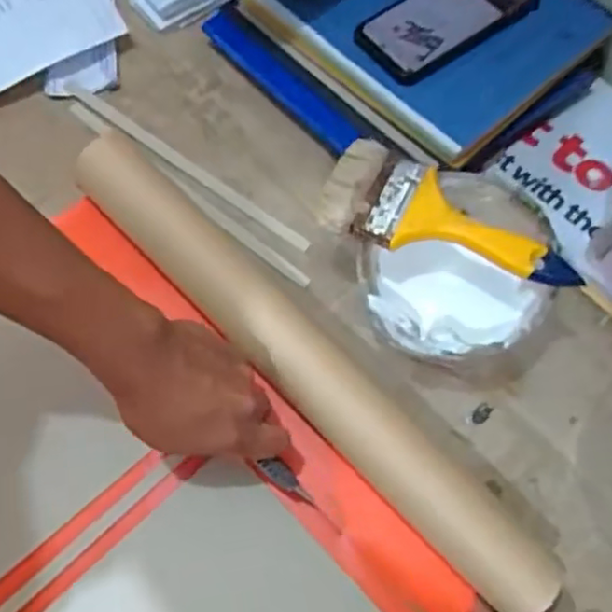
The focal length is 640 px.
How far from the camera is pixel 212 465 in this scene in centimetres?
47.7

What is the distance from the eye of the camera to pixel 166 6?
655 mm

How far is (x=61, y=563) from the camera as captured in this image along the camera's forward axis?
46.1 centimetres

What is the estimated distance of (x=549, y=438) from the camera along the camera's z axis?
0.49 meters

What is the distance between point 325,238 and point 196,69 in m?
0.24

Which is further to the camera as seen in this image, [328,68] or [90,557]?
[328,68]

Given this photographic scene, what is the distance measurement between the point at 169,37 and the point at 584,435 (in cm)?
54.1

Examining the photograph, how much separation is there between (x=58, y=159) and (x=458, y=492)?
1.529ft

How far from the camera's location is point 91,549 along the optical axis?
1.513ft

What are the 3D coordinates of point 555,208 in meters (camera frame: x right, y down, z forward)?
(0.222, -0.087, 0.568)

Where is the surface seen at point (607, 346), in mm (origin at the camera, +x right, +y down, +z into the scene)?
(244, 33, 515)

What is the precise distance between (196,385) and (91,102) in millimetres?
369

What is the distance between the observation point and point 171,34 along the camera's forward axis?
25.80 inches

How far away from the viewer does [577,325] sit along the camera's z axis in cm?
52.1

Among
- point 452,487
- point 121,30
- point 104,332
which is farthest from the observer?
point 121,30

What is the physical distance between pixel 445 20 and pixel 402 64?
0.205 ft

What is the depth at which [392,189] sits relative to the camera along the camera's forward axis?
47.4 cm

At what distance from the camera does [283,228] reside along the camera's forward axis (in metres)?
0.56

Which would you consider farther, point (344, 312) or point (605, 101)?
point (605, 101)

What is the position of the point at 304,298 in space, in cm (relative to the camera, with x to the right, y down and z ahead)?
(-0.1, -0.7, 53.4)

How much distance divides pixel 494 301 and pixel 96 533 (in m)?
0.35

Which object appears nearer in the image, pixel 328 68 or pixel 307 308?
pixel 307 308

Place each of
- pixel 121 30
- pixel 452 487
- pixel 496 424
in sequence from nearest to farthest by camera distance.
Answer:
pixel 452 487 → pixel 496 424 → pixel 121 30
